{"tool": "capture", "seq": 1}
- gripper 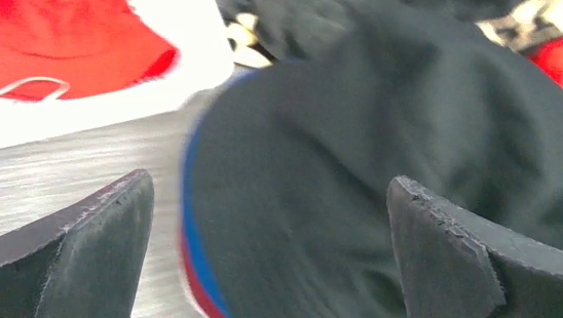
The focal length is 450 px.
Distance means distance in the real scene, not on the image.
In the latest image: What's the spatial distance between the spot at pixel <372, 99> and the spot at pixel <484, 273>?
It comes to 141 millimetres.

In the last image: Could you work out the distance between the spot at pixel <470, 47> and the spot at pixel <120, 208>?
About 165 millimetres.

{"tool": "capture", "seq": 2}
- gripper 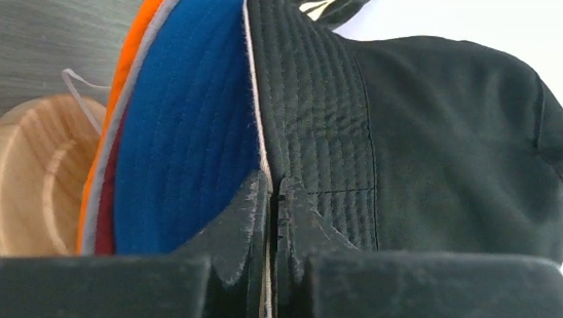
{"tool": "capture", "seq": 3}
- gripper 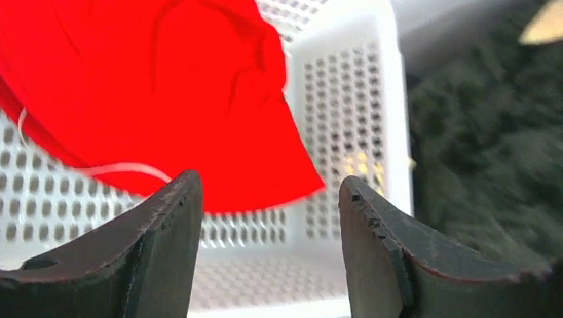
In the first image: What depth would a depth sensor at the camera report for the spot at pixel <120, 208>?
Estimated at 117 millimetres.

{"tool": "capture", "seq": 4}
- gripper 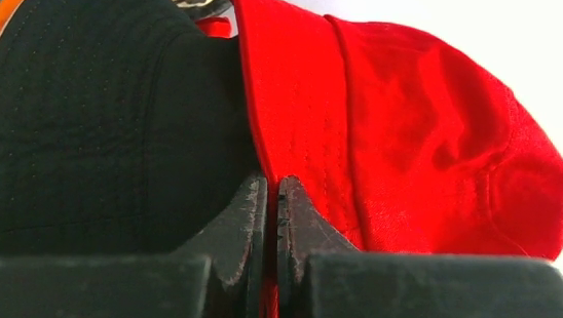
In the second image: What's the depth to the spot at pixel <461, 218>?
Approximately 197 millimetres.

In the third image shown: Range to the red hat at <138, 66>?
The depth is 314 millimetres.

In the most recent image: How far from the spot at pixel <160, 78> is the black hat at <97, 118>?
Roughly 28 millimetres.

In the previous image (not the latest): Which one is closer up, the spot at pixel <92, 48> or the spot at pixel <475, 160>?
The spot at pixel <92, 48>, it seems.

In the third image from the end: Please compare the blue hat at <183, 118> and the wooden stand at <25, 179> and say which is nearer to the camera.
I'd say the blue hat.

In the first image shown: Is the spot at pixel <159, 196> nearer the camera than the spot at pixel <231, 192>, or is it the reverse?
Should be the spot at pixel <231, 192>.

